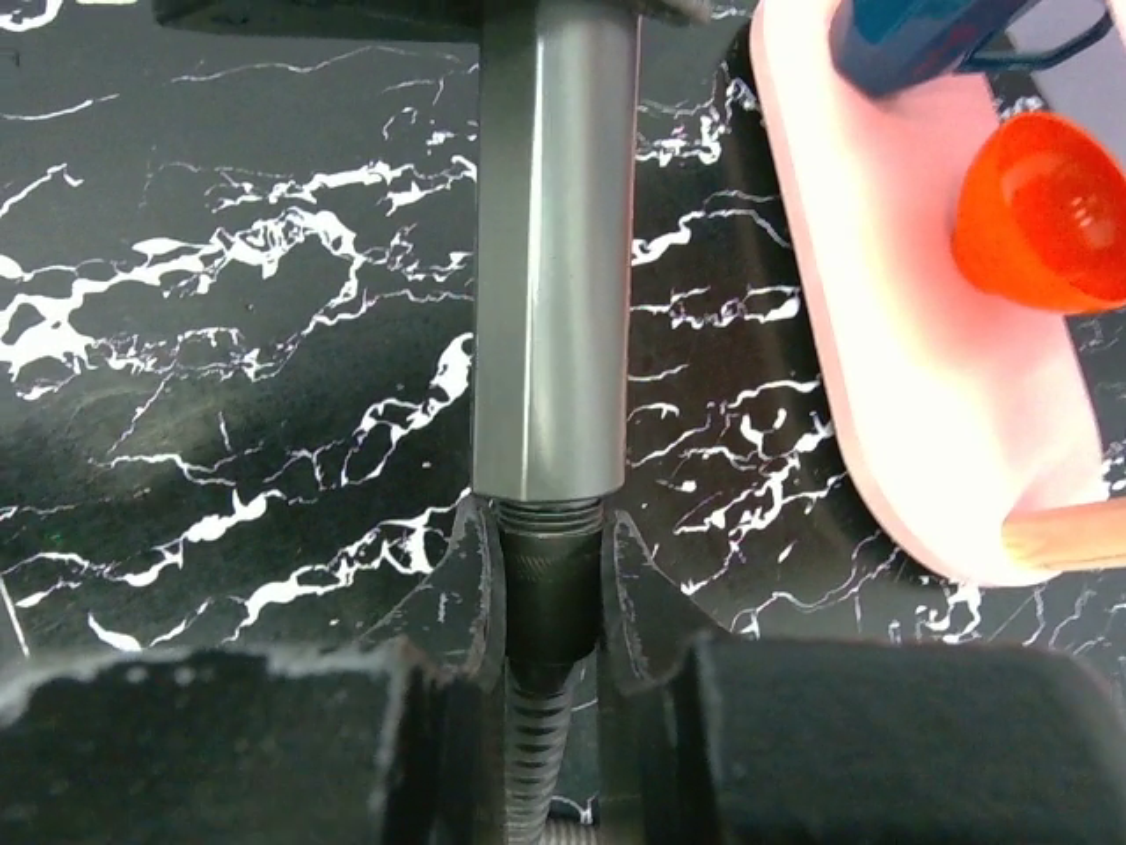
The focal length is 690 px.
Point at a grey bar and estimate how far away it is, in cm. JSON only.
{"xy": [556, 57], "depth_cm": 10.6}
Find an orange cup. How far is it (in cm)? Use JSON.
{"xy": [1042, 203], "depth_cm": 37.3}
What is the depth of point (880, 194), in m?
0.39
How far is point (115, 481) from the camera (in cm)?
24.7
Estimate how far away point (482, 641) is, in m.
0.08
